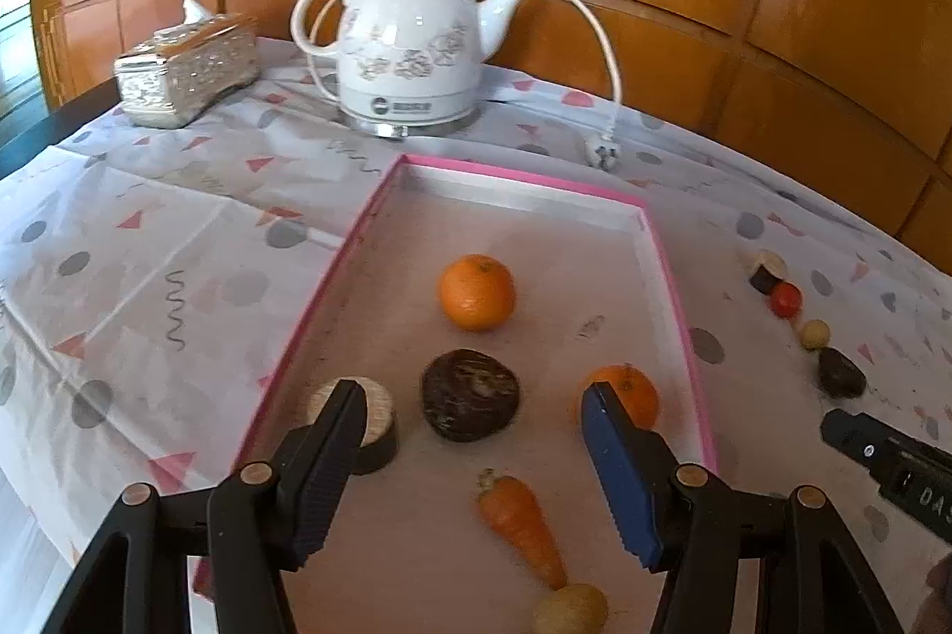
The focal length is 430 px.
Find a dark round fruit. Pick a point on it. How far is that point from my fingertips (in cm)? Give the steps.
Where the fingertips would meet: pixel (470, 384), depth: about 13.1 cm
Dark round fruit: pixel (471, 393), depth: about 17.5 cm
Ahead = object depth - fingertip depth = 17.5 - 13.1 = 4.4 cm
Right of the fingertips: about 0.0 cm
Down from the fingertips: about 1.6 cm
Distance = sqrt(ahead^2 + right^2 + down^2) = sqrt(4.4^2 + 0.0^2 + 1.6^2) = 4.7 cm
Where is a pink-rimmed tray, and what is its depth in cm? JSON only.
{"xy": [663, 279], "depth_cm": 24.3}
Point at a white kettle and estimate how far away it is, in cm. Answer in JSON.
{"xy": [408, 43], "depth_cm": 34.2}
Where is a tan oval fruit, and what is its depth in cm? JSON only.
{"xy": [571, 616], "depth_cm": 11.5}
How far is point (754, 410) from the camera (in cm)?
21.2
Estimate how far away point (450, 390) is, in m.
0.175
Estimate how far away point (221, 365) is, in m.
0.195
